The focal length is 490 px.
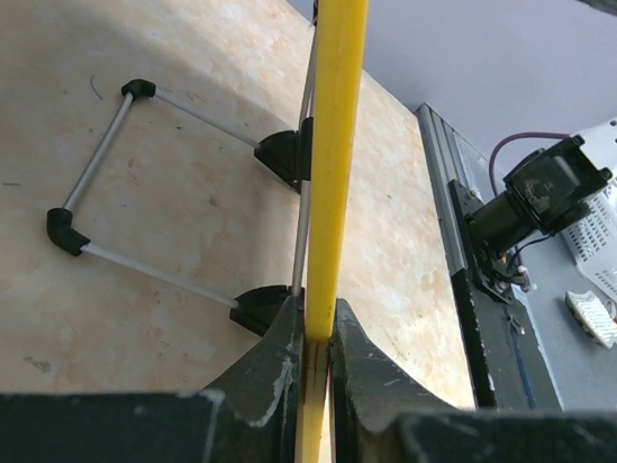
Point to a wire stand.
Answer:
[97, 179]

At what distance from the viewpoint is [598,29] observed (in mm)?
724

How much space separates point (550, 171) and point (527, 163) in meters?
0.026

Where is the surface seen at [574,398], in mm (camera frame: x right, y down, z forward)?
(295, 185, 523)

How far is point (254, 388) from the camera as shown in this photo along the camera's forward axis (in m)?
0.086

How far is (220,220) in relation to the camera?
0.315 m

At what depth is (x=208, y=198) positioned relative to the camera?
0.320 metres

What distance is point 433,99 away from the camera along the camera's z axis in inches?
32.28

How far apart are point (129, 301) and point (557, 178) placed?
45.5 centimetres

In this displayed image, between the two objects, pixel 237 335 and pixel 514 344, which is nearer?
pixel 237 335

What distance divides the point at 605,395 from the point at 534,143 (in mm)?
447

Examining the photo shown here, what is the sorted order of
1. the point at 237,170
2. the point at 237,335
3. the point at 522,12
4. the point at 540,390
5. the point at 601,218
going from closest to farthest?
the point at 237,335 < the point at 237,170 < the point at 540,390 < the point at 522,12 < the point at 601,218

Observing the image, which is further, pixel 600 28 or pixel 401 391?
pixel 600 28

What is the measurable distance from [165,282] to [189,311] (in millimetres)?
20

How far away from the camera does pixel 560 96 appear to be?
79.8 cm

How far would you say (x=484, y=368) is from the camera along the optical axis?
1.412 ft

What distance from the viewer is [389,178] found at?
549 mm

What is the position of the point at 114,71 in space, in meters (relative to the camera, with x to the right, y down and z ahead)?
(-0.131, -0.108, 0.331)
